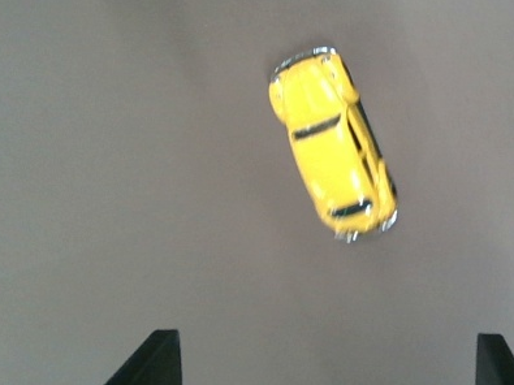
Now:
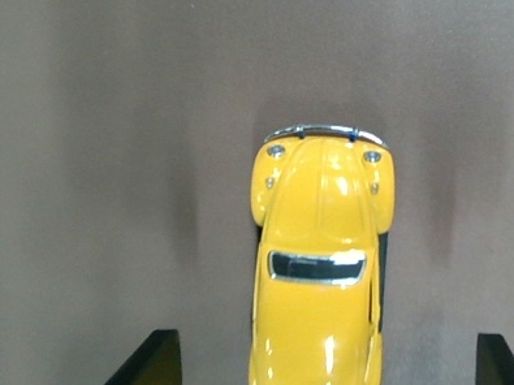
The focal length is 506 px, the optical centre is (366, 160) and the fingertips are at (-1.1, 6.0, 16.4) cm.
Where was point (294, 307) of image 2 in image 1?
[315, 151]
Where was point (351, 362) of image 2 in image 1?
[362, 173]
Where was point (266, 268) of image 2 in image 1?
[293, 140]
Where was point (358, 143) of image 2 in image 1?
[317, 57]
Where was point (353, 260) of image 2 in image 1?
[335, 116]
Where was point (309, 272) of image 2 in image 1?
[314, 131]
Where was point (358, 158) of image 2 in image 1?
[319, 64]
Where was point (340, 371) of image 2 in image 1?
[359, 181]
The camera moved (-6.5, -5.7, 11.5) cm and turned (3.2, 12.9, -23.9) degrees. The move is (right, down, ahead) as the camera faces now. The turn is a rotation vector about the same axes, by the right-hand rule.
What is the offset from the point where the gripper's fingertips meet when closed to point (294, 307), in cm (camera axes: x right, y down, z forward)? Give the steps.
Same point in image 1: (315, 151)
Lens distortion: small
Corrected for the turn = (315, 151) rotated by (-3.2, -12.9, 23.9) degrees = (201, 134)
Disparity in y = 134 − 307 = -173 px
Pixels from centre = 134 − 160 = -26 px
Depth = (focal length × move down − pixels from centre × move ahead) ÷ disparity = (506 × (-5.7) − (-26) × 11.5) ÷ (-173) = (-2884.2 − (-299)) ÷ (-173) = -2585.2 ÷ (-173) = 14.9 cm
Right of the camera = (x − centre x) × depth ÷ focal length = (294 − 366) × 14.9 ÷ 506 = -2.1 cm
Down from the camera = (y − centre y) × depth ÷ focal length = (307 − 160) × 14.9 ÷ 506 = 4.3 cm
From the fingertips = (right, down, depth) − fingertips = (-2.1, 4.3, 14.9) − (-1.1, 6.0, 16.4) = (-1.0, -1.7, -1.5) cm
Between the fingers? maybe
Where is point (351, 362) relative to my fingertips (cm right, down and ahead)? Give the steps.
Same point in image 1: (362, 173)
Lens distortion: small
Corrected for the turn = (362, 173) rotated by (-3.2, -12.9, 23.9) degrees = (238, 175)
Disparity in y = 175 − 362 = -187 px
Pixels from centre = 175 − 160 = 15 px
Depth = (focal length × move down − pixels from centre × move ahead) ÷ disparity = (506 × (-5.7) − 15 × 11.5) ÷ (-187) = (-2884.2 − 172.5) ÷ (-187) = -3056.7 ÷ (-187) = 16.3 cm
Right of the camera = (x − centre x) × depth ÷ focal length = (351 − 366) × 16.3 ÷ 506 = -0.5 cm
Down from the camera = (y − centre y) × depth ÷ focal length = (362 − 160) × 16.3 ÷ 506 = 6.5 cm
From the fingertips = (right, down, depth) − fingertips = (-0.5, 6.5, 16.3) − (-1.1, 6.0, 16.4) = (0.6, 0.5, -0.1) cm
Between the fingers? yes
